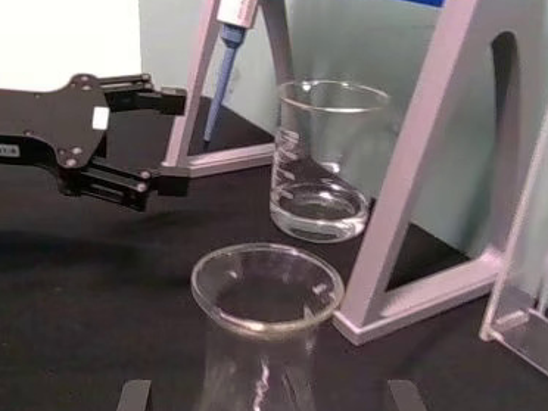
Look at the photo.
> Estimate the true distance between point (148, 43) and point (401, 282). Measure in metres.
Approximately 0.766 m.
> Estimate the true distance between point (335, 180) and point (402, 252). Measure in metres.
Approximately 0.085 m.
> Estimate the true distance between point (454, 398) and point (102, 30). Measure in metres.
Approximately 0.924 m.
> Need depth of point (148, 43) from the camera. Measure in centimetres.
It's 104.5 cm away.
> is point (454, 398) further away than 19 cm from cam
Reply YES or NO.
YES.
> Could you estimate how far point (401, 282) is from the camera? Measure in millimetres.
448 mm or so.
